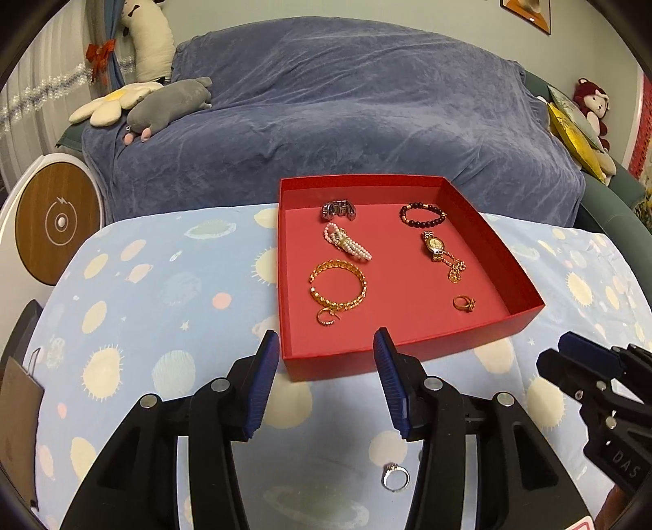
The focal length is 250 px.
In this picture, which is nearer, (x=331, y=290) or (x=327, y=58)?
(x=331, y=290)

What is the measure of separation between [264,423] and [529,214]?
3.582ft

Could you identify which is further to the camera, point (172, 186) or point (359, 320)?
point (172, 186)

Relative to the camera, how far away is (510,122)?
0.812 m

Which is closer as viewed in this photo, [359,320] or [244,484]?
[244,484]

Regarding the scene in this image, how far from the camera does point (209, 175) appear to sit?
0.729 m

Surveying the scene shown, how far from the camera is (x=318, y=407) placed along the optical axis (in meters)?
0.173

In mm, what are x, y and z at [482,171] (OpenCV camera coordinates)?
(535, -357, 702)

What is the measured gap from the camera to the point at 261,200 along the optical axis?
2.618 feet

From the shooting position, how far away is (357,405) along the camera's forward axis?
174 millimetres

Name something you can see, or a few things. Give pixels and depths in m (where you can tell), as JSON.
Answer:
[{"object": "blue-draped sofa", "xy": [346, 114], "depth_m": 0.710}, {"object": "silver ring", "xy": [394, 476]}, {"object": "gold bangle", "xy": [337, 285]}, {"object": "watch", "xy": [434, 246], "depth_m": 0.276}, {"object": "red tray", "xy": [526, 281], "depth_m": 0.199}]

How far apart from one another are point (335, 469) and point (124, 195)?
1108mm

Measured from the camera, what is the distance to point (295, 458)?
145mm

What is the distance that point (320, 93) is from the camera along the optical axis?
2.829 feet

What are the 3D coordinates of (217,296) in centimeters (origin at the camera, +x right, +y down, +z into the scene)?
(-11.2, 2.2, 24.0)

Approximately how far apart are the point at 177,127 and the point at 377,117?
0.725 m

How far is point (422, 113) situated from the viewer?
0.783m

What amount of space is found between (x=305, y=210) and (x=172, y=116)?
90.7cm
